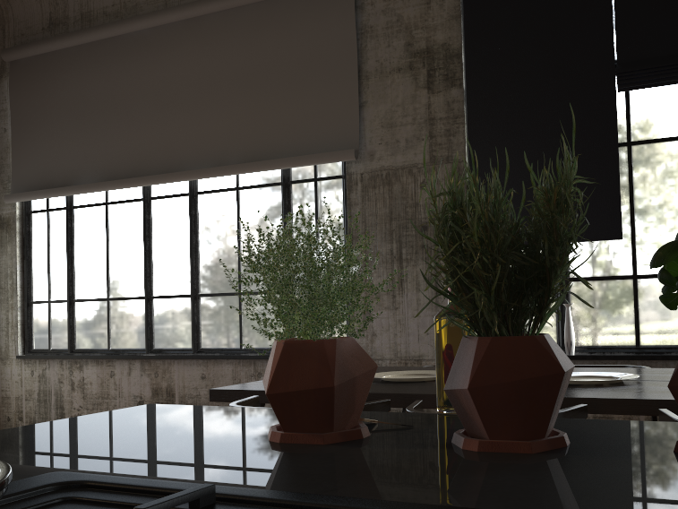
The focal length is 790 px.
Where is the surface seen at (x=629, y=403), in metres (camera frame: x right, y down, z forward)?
(1.22, 0.63, 3.29)

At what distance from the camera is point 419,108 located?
6.89 m

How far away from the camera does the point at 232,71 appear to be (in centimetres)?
782

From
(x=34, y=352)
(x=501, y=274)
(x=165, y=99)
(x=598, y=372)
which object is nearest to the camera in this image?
(x=501, y=274)

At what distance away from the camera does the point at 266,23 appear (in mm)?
7624

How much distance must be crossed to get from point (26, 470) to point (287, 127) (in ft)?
22.4

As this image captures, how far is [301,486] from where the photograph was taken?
2.24ft

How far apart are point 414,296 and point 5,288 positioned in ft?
16.7

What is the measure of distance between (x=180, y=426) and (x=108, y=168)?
309 inches

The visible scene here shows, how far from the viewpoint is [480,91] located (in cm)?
665

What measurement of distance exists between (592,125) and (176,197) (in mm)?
4213

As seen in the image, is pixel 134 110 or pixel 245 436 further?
pixel 134 110

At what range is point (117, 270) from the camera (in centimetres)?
859

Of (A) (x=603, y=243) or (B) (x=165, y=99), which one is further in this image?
(B) (x=165, y=99)

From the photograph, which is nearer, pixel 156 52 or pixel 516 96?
pixel 516 96

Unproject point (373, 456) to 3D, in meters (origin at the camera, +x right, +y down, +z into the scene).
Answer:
(0.04, 0.21, 0.81)

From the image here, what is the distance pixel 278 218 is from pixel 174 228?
4.19ft

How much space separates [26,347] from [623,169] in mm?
6741

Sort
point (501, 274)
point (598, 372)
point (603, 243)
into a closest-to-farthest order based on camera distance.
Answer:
1. point (501, 274)
2. point (598, 372)
3. point (603, 243)

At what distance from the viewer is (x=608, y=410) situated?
10.9 ft

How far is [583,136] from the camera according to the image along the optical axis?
6.23 m

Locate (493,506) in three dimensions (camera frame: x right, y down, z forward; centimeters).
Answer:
(12, 19, 59)

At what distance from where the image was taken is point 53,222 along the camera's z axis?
908 cm
